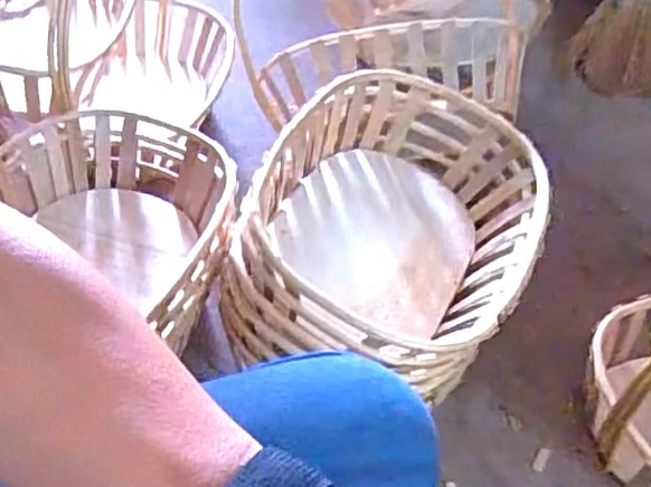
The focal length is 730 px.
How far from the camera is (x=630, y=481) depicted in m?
0.91

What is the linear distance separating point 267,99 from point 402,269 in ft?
1.34

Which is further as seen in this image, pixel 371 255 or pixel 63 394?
pixel 371 255

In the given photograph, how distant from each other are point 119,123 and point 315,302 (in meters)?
0.40

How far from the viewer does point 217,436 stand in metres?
0.21

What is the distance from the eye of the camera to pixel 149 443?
19.7 cm

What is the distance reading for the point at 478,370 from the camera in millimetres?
959

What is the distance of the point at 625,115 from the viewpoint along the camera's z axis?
1.50 metres

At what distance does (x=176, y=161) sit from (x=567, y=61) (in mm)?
930

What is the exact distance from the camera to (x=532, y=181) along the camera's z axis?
3.027 ft

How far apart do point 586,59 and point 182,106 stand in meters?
0.82

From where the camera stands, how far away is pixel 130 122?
0.91 m

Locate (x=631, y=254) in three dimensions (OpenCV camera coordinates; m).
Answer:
(0.469, 0.019, 1.250)

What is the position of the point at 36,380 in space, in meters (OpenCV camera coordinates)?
(-0.083, 0.040, 0.199)

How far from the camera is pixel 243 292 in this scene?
30.10 inches

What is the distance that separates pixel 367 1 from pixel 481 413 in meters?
0.80

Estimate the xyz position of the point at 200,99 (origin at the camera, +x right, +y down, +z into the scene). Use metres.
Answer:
(-0.229, -0.260, 1.311)

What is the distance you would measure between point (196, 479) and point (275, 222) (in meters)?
0.66

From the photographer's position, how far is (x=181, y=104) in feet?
4.34
